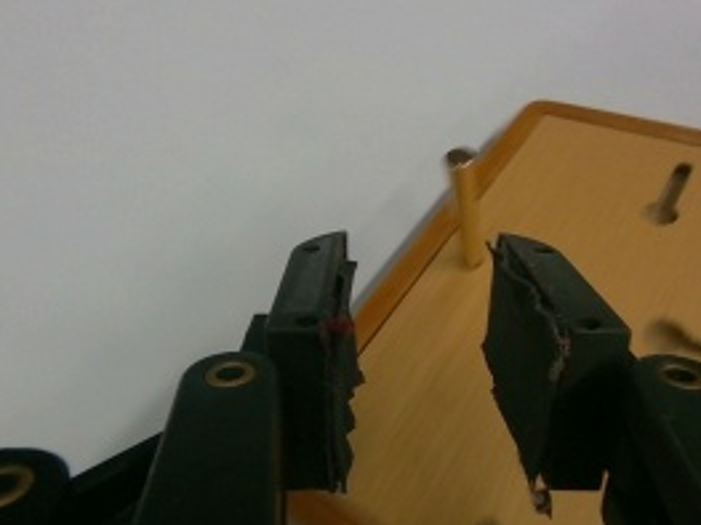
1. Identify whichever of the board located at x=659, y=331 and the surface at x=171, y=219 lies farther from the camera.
the surface at x=171, y=219
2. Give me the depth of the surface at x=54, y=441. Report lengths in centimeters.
16.5 cm
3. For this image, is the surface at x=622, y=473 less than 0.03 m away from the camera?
no
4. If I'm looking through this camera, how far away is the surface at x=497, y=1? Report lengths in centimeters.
27.7 cm
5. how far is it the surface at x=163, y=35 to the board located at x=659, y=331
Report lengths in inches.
8.8 in
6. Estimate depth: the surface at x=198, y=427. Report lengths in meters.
0.062 m
